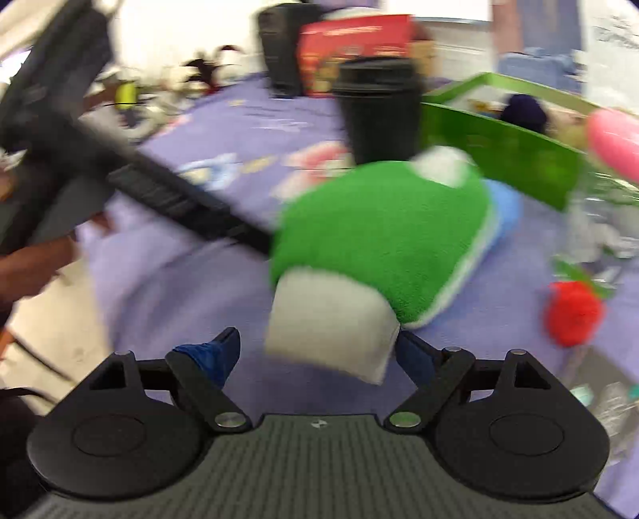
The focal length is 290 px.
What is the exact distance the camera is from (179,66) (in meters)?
0.68

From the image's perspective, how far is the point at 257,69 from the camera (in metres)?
0.74

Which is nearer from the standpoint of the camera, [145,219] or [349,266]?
[349,266]

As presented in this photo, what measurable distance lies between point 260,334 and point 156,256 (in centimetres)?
14.8

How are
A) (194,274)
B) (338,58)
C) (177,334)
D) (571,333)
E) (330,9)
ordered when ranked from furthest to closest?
(330,9), (338,58), (194,274), (177,334), (571,333)

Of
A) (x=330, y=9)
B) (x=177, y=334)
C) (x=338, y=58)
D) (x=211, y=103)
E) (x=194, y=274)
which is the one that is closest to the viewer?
(x=177, y=334)

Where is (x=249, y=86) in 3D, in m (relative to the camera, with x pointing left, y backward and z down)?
(0.193, -0.705, -0.477)

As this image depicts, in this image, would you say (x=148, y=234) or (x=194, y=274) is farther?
(x=148, y=234)

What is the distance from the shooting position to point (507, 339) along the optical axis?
0.15 metres

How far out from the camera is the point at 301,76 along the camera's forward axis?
52.0cm

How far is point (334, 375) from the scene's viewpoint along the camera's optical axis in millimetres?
153

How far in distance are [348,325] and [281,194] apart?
19.1cm

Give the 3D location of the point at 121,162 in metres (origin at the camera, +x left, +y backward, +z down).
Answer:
(0.080, -0.095, -0.039)

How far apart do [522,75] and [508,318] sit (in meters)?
0.45

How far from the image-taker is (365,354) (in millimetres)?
127

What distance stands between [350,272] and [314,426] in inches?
3.49

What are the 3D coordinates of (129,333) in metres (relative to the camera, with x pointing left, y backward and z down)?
(0.149, -0.194, 0.058)

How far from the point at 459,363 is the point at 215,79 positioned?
90.8 cm

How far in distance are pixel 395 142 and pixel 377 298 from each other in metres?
0.14

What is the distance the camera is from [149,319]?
0.653 feet

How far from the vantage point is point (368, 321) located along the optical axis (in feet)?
0.42

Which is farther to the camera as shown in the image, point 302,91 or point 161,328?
point 302,91

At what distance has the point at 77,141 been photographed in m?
0.08
